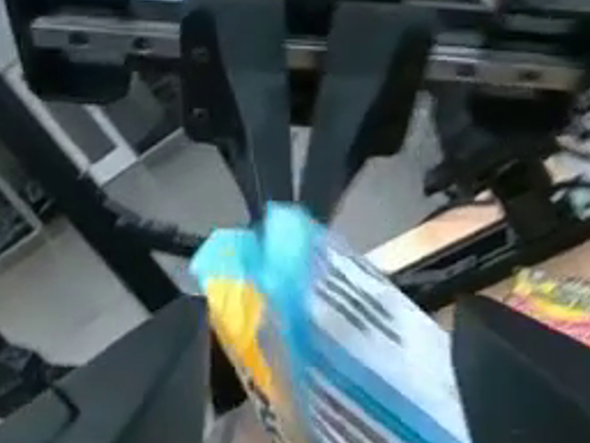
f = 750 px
(1) Depth to the packet at column 369, row 400, please.
A) 15 cm
B) 9 cm
Solution: A)
(2) Tell which is farther away: the spot at pixel column 104, row 245 or the spot at pixel column 388, row 358.
A) the spot at pixel column 104, row 245
B) the spot at pixel column 388, row 358
Solution: A)
(3) Pick the farther one: the spot at pixel column 8, row 393 or the spot at pixel column 104, row 24.
A) the spot at pixel column 104, row 24
B) the spot at pixel column 8, row 393
Solution: B)
(4) Tell me how far into the scene the spot at pixel column 469, row 289 sits, measured from the camera.
A) 120 cm
B) 70 cm
Solution: B)
(5) Distance from the packet at column 369, row 400 to the spot at pixel column 104, row 24?
A) 15 cm
B) 31 cm
Solution: A)
(6) Tell which is farther away: the spot at pixel column 169, row 257 or the spot at pixel column 494, row 74.
A) the spot at pixel column 169, row 257
B) the spot at pixel column 494, row 74
Solution: A)
(7) How far is the spot at pixel column 469, row 289 away from the spot at pixel column 388, row 358?
A) 56 cm
B) 38 cm
C) 25 cm
Solution: A)
